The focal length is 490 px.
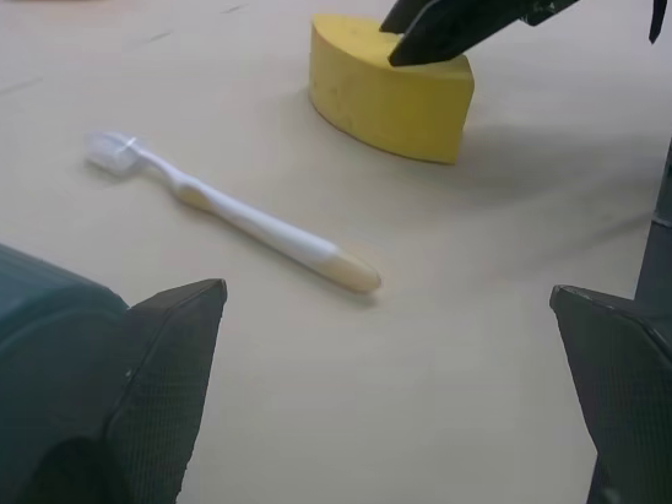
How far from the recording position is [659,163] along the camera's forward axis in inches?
11.31

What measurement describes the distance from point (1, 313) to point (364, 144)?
8.65 inches

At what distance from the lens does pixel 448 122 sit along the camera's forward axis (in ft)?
0.824

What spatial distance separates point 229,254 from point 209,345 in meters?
0.115

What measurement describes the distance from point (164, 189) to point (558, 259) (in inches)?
7.36

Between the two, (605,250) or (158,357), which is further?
(605,250)

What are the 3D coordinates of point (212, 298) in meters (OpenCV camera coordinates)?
(-0.023, 0.009, 0.093)

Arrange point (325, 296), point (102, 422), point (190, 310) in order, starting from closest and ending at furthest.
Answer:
point (102, 422)
point (190, 310)
point (325, 296)

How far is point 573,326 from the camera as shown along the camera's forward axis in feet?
0.299

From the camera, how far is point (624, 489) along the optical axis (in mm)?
71

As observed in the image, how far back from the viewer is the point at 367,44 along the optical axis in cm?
26.3

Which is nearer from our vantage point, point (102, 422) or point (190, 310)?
point (102, 422)

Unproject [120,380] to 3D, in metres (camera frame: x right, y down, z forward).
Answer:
(-0.027, 0.016, 0.060)

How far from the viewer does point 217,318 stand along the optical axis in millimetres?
97

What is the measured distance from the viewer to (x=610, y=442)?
0.076 metres

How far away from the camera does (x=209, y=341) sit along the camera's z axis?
93 mm

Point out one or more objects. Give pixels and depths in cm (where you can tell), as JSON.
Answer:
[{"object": "mug", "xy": [39, 342]}, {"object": "toothbrush", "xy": [240, 213], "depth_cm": 20.9}]
